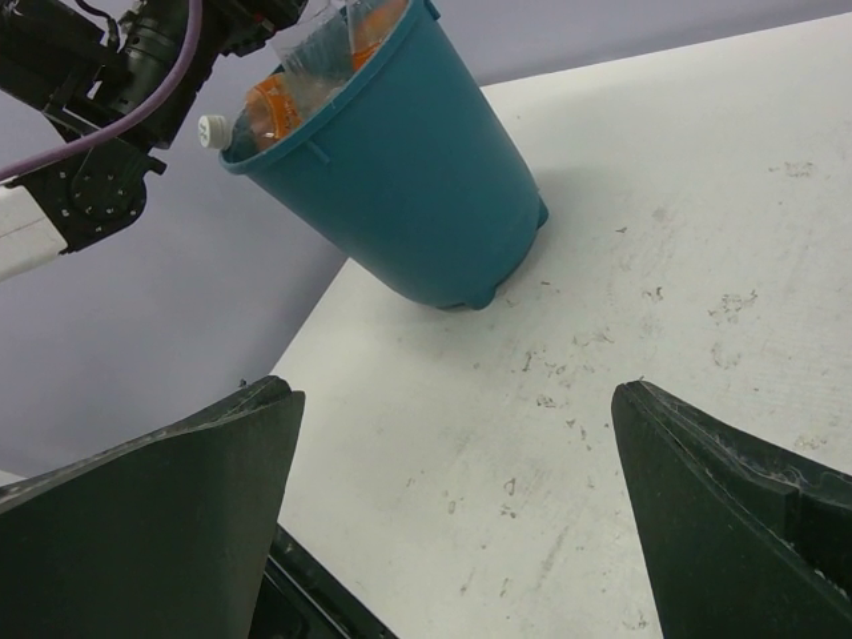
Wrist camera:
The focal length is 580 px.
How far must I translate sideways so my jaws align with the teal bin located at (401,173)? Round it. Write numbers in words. Five centimetres to the left.
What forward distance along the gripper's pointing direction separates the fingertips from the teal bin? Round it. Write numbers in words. Thirty-three centimetres.
